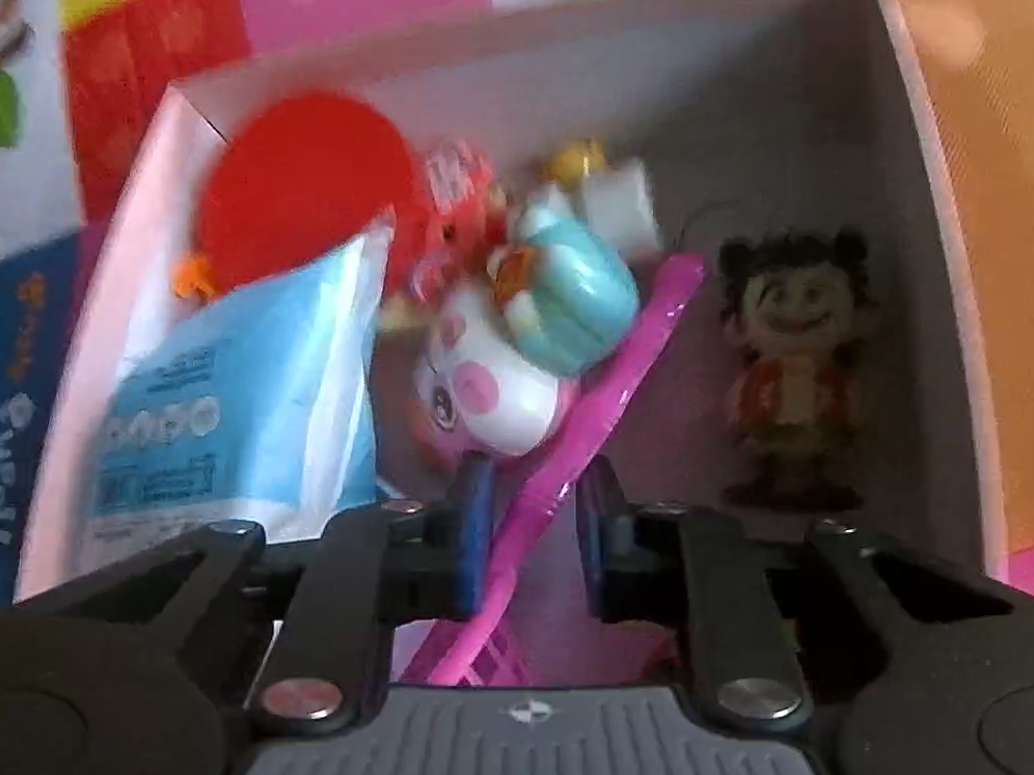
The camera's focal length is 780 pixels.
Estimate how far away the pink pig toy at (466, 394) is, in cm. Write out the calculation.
Physical size ≈ 2.8 cm
Edge pixels: (420, 439), (513, 350)
Size in the image = √((513 − 420)² + (439 − 350)²) = 129 px
Distance from the camera = focal length × physical size ÷ size in the image = 780 × 2.8 ÷ 129 = 16.9 cm
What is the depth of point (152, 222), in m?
0.191
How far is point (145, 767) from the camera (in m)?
0.045
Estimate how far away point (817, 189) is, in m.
0.178
